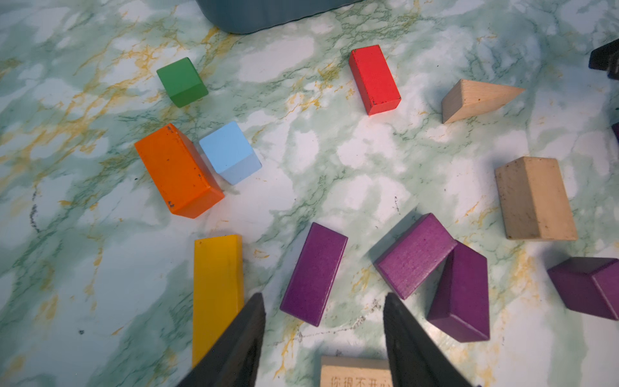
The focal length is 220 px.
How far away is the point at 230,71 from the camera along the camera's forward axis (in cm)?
21.2

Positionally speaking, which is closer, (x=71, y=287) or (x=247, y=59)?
(x=71, y=287)

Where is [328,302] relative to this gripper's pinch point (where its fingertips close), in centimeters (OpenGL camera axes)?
(0.6, -3.6, -6.9)

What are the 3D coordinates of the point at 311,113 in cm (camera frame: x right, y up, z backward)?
(-0.8, 6.1, -20.5)

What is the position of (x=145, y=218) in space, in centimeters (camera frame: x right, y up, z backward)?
(-13.8, -2.8, -17.0)

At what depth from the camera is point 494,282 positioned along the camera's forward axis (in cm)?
17.4

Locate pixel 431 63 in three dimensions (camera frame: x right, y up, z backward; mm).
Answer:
(117, 116, -229)

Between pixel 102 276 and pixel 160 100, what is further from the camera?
pixel 160 100

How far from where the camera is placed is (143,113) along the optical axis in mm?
194

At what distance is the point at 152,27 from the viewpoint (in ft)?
0.72

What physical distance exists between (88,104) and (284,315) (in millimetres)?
242

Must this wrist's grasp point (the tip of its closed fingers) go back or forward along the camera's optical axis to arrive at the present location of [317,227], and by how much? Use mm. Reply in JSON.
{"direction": "forward", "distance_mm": 70}

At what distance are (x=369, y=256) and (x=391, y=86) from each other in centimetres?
14.3

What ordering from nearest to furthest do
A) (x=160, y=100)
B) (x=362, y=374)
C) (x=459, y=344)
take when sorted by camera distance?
(x=362, y=374), (x=459, y=344), (x=160, y=100)

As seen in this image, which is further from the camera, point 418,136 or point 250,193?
point 418,136

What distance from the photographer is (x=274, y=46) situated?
0.22 metres

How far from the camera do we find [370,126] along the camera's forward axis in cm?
20.5

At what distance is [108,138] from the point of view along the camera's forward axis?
18.6 centimetres

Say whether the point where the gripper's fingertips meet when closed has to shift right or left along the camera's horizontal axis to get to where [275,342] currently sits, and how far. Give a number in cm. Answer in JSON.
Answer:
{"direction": "left", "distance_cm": 3.2}

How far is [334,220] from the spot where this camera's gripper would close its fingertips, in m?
0.09

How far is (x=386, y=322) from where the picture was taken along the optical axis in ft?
0.30

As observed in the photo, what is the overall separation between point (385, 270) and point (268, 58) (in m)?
0.21

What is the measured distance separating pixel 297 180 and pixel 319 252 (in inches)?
2.36

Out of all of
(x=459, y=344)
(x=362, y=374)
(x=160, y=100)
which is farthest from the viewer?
(x=160, y=100)

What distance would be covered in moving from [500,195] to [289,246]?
18.8 centimetres

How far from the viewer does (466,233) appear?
183mm

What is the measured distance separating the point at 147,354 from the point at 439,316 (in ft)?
0.67
